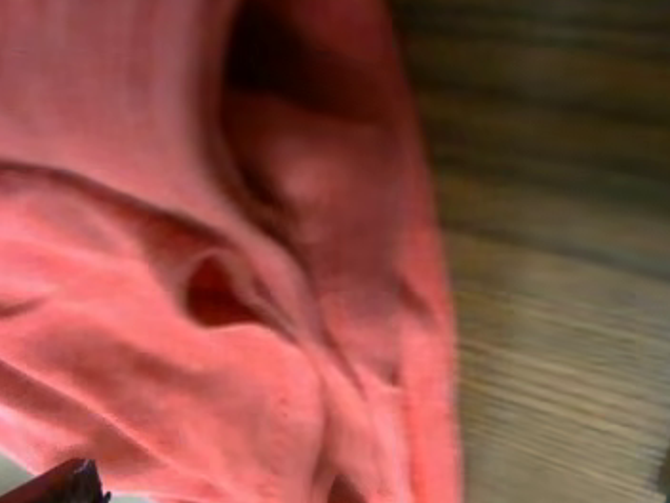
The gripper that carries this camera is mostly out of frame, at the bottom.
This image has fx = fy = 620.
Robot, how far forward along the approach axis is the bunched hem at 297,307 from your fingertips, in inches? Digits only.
0.8
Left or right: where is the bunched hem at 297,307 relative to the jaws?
left
